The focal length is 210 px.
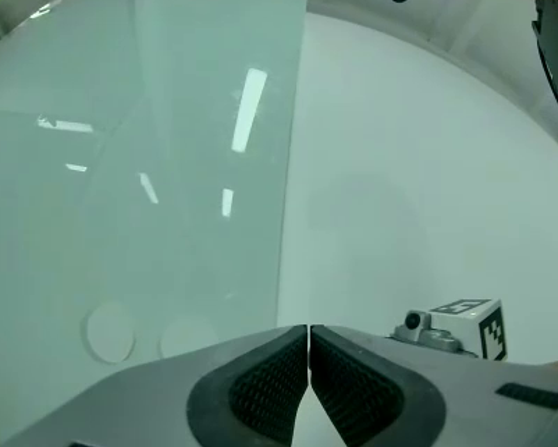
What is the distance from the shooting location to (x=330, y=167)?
1.462 feet

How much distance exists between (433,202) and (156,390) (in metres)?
0.556

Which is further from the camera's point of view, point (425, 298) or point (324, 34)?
point (324, 34)

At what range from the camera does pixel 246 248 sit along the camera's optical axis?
1.275ft

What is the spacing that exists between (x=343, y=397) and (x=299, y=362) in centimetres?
2.7

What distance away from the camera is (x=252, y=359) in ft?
0.236

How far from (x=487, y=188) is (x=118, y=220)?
929 millimetres

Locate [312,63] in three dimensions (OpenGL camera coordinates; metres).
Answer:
(0.096, 0.527, -0.586)

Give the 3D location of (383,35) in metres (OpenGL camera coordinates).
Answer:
(0.458, 0.891, -0.711)

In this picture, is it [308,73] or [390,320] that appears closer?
[390,320]

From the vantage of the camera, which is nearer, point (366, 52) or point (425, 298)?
point (425, 298)

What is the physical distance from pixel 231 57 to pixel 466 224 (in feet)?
2.821

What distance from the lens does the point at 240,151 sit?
1.506ft

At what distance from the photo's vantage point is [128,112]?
48.4 centimetres

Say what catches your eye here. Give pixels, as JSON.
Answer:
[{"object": "discs", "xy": [110, 334]}]

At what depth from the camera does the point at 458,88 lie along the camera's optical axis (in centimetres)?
57.5

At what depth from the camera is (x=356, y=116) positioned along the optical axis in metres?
0.501

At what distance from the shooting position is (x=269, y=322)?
13.56 inches
